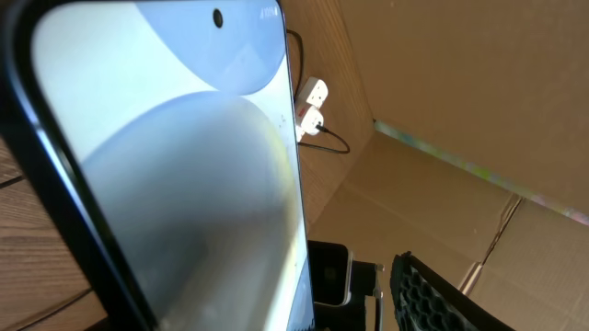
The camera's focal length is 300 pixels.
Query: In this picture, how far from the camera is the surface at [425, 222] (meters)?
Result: 0.881 meters from the camera.
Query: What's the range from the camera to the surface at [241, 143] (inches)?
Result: About 2.7 inches from the camera.
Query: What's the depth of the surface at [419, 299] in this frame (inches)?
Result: Approximately 2.9 inches.
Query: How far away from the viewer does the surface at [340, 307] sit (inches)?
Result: Maybe 7.9 inches.
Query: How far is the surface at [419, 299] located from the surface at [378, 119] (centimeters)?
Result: About 91.5 centimeters, straight-line.
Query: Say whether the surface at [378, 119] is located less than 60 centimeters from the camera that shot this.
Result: Nope
